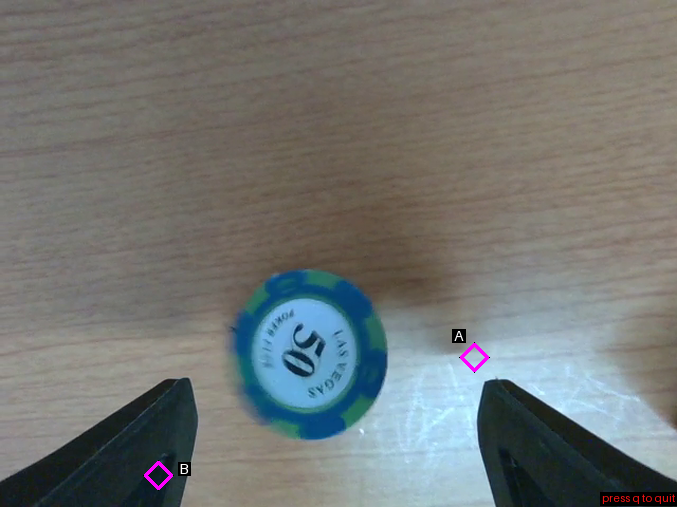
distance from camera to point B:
8cm
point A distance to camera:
11cm
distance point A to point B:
8cm
